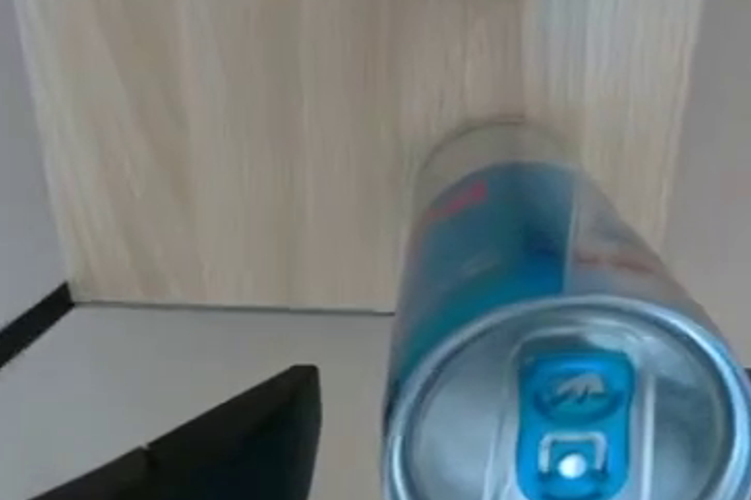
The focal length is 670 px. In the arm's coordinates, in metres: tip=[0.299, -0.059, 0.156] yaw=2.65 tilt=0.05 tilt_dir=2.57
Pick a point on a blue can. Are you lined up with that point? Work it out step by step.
Blue can: at (569, 455)
Where the gripper would land: (532, 395)
Error right in the image ≈ 0.002 m
Error up in the image ≈ 0.005 m (as if seen from straight overhead; perspective puts the point's pixel below the landing spot)
Image right, in the arm's axes = (cos(yaw), sin(yaw)) = (cos(2.65), sin(2.65)) = (-0.882, 0.472)
Image up, in the arm's axes = (-sin(yaw), cos(yaw)) = (-0.472, -0.882)
Move = error right × image right + error up × image up = 0.002 × (-0.882, 0.472) + 0.005 × (-0.472, -0.882) = (-0.004, -0.003) m
New position = tip + move = (0.299, -0.059) + (-0.004, -0.003) = (0.295, -0.062) m
Distance to move = √((-0.004)² + (-0.003)²) = 0.005 m
Lined up (within 0.02 m)? 0.005 < 0.02, so yes
